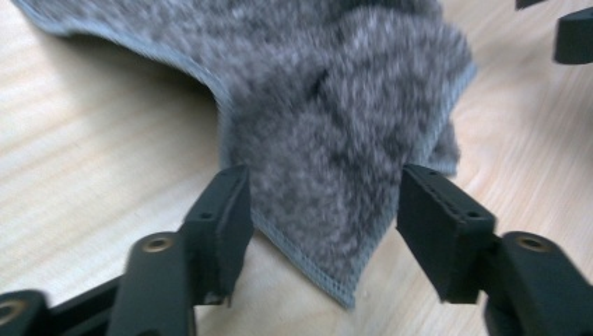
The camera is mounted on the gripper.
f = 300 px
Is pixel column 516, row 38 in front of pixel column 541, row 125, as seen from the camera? no
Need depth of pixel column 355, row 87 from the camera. 0.114 m from the camera.
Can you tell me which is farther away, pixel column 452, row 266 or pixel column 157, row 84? Farther: pixel column 157, row 84
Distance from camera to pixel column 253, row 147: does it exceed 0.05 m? yes
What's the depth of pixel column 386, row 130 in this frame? Approximately 0.107 m.
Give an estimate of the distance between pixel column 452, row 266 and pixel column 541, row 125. 0.187 m
